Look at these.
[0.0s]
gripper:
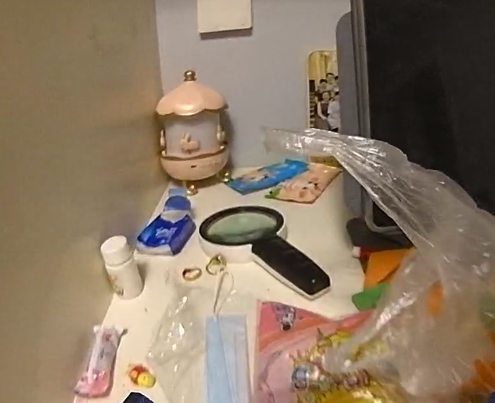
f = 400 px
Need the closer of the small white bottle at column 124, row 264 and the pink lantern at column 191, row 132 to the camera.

the small white bottle

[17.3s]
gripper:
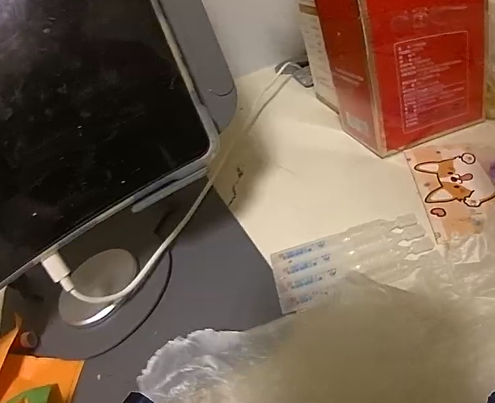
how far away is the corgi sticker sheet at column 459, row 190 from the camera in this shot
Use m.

0.230 meters

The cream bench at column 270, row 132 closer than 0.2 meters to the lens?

no

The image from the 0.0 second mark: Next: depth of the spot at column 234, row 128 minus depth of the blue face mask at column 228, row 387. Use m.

0.391 meters

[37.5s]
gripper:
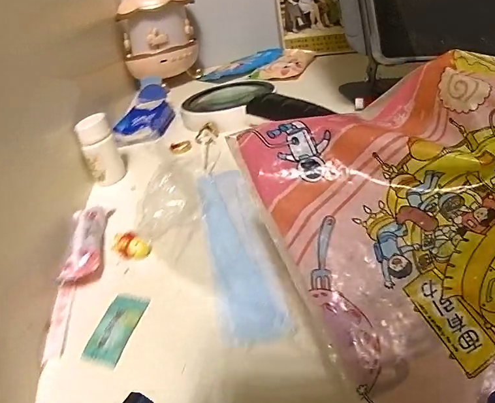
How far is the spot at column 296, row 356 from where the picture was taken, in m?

0.180 meters

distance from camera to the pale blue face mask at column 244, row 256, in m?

0.245 meters

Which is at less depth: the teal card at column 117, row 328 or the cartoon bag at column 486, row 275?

the cartoon bag

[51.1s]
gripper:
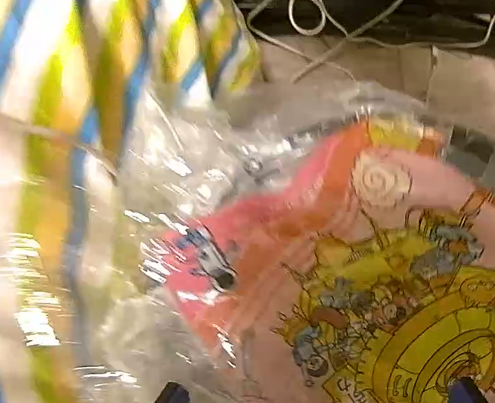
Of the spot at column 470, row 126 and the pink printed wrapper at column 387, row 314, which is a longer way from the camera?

the spot at column 470, row 126

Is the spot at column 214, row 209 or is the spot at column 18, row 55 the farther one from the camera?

the spot at column 214, row 209

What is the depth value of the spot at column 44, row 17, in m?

0.152 meters

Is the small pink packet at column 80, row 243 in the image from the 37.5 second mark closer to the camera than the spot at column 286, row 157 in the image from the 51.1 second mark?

no

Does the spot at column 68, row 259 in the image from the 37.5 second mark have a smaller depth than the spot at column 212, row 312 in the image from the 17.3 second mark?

no

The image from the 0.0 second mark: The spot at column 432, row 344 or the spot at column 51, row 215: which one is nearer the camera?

the spot at column 432, row 344

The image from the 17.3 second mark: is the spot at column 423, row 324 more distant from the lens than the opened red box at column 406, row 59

no

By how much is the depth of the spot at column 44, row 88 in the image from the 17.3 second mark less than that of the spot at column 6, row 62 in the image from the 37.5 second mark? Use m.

0.057 meters

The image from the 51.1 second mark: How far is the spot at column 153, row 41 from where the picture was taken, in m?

0.227 meters

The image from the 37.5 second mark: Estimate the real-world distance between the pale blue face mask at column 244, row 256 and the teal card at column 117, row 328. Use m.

0.089 meters

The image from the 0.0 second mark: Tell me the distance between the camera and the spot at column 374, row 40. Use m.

0.335 meters

